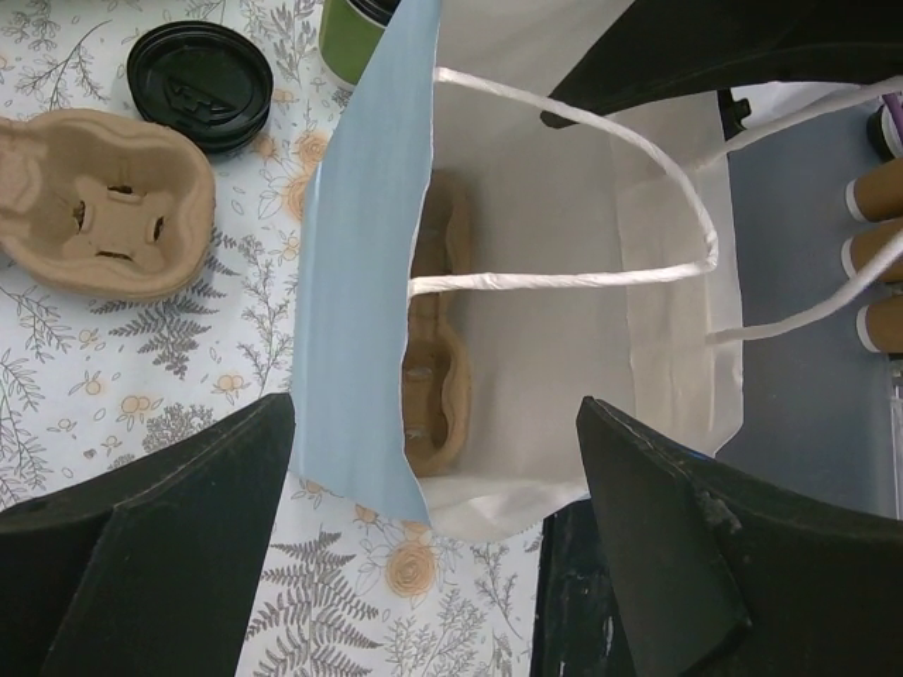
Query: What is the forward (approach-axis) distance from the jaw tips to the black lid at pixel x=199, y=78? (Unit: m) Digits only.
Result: 0.309
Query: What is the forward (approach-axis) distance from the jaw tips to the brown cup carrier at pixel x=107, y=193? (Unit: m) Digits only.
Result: 0.215
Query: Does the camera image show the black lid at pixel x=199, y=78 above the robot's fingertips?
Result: yes
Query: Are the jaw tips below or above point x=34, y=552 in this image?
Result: above
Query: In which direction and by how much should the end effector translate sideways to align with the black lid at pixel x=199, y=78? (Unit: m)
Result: 0.171 left
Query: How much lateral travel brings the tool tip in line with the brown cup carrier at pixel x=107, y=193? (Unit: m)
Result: 0.213 left
